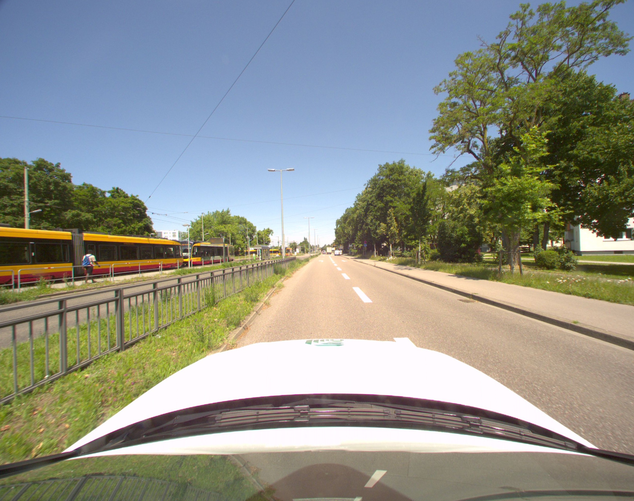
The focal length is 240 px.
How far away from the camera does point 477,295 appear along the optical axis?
732cm

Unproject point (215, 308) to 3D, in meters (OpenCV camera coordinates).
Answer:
(-2.37, 1.32, 5.31)

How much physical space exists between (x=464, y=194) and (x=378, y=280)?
1030 inches

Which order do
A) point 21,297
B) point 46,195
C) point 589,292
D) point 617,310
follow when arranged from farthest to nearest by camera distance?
point 46,195, point 21,297, point 589,292, point 617,310

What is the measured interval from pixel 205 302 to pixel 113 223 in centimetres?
5054

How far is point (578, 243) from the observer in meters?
28.0

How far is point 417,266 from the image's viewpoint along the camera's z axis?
1865cm

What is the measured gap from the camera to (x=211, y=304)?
6.01m

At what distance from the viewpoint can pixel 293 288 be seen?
9.62 m

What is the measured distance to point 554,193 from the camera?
51.9 ft

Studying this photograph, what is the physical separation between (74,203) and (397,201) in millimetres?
54437

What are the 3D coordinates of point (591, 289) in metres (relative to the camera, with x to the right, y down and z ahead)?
(7.54, 1.11, 6.62)

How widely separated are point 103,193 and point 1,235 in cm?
4132

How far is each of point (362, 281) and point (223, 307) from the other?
7226mm

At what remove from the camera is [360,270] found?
1853 centimetres

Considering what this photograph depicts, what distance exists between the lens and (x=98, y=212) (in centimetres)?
4803

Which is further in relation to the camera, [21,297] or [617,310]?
[21,297]

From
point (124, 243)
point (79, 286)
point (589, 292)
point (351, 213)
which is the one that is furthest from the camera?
point (351, 213)

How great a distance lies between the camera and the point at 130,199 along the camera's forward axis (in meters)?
51.7

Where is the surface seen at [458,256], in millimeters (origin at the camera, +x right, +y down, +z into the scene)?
(12379, 617, 21472)

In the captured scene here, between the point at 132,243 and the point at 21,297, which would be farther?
the point at 132,243

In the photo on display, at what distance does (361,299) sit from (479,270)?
24.9 ft
